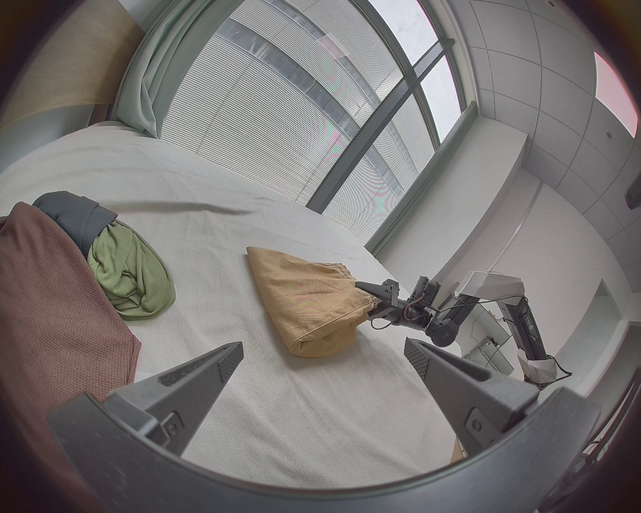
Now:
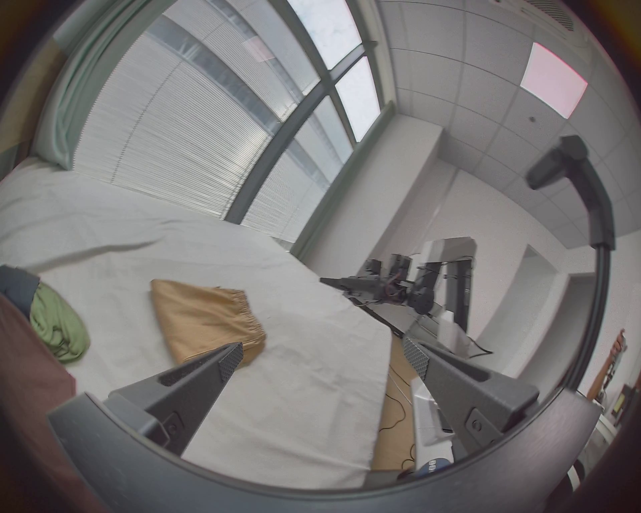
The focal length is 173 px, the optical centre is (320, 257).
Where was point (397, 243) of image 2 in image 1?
[474, 257]
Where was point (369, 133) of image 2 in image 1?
[451, 134]
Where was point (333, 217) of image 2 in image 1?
[410, 220]
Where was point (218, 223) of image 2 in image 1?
[303, 209]
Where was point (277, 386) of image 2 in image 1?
[376, 382]
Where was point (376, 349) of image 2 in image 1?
hidden
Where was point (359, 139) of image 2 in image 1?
[441, 141]
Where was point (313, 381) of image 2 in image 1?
[406, 384]
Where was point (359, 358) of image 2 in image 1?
hidden
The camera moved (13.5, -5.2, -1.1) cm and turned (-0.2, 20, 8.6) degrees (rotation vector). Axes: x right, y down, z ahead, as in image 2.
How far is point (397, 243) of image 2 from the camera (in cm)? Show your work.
Same point in image 1: (474, 257)
Lens distortion: too large to triangulate
Depth: about 263.9 cm
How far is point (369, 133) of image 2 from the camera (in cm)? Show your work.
Same point in image 1: (451, 134)
Lens distortion: too large to triangulate
Depth: about 202.8 cm
